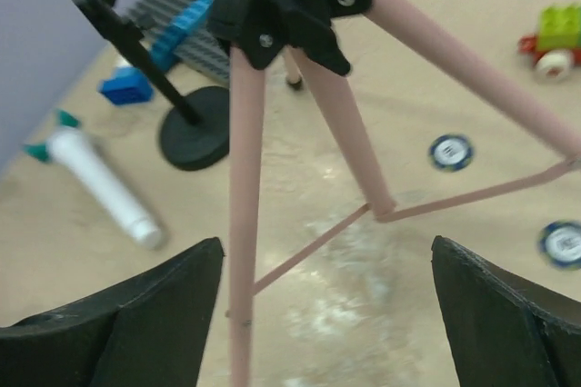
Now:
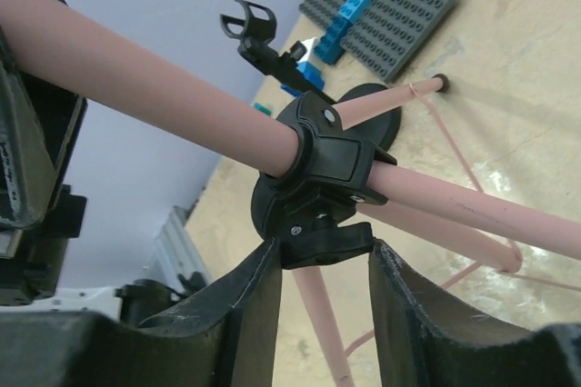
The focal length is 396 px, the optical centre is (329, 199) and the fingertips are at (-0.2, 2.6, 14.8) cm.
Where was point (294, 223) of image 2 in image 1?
[263, 29]
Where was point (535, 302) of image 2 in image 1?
[396, 254]
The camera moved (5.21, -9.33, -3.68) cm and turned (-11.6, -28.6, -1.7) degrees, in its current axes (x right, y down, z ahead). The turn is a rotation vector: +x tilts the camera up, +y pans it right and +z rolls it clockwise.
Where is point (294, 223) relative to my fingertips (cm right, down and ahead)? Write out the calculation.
In image 1: (263, 29)
Lens distortion: small
Corrected for the turn = (263, 29) rotated by (11.6, 28.6, 1.7) degrees = (479, -89)
Parallax in y = -89 - 223 = -312 px
Pixels from centre = -89 - 199 = -288 px
Depth = (focal length * move down - pixels from centre * move ahead) / parallax = (396 * (-9.33) - (-288) * (-3.68)) / (-312) = (-3694.68 - 1059.84) / (-312) = -4754.52 / (-312) = 15.2 cm
Right of the camera = (x - centre x) * depth / focal length = (294 - 329) * 15.2 / 396 = -1.3 cm
Down from the camera = (y - centre y) * depth / focal length = (223 - 199) * 15.2 / 396 = 0.9 cm
Offset = (right, down, depth) - fingertips = (-1.3, 0.9, 15.2) - (-0.2, 2.6, 14.8) = (-1.1, -1.7, 0.4) cm
Would the fingertips close on that exact spot? maybe
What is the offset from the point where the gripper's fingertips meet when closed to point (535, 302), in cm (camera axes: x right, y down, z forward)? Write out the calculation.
In image 1: (396, 254)
Lens distortion: small
Corrected for the turn = (396, 254) rotated by (11.6, 28.6, 1.7) degrees = (638, 181)
Parallax in y = 181 - 302 = -121 px
Pixels from centre = 181 - 199 = -18 px
Depth = (focal length * move down - pixels from centre * move ahead) / parallax = (396 * (-9.33) - (-18) * (-3.68)) / (-121) = (-3694.68 - 66.24) / (-121) = -3760.92 / (-121) = 31.1 cm
Right of the camera ≈ 16.4 cm
Down from the camera ≈ 8.2 cm
Offset = (right, down, depth) - fingertips = (16.4, 8.2, 31.1) - (-0.2, 2.6, 14.8) = (16.6, 5.6, 16.3) cm
Would the fingertips close on that exact spot? no
